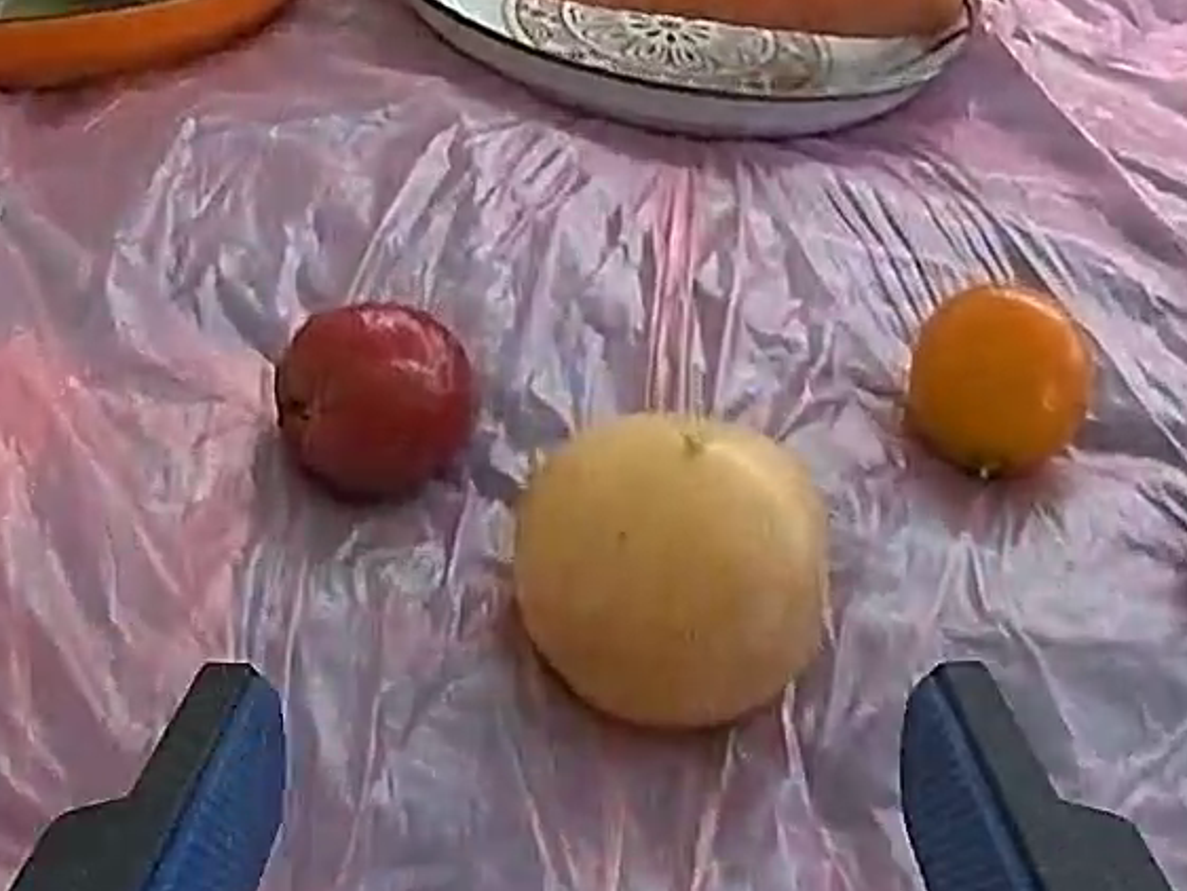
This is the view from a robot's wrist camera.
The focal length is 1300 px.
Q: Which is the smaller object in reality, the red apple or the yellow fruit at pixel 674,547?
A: the red apple
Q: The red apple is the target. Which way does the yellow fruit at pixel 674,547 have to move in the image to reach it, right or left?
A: left
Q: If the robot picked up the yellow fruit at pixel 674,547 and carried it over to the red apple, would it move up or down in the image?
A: up
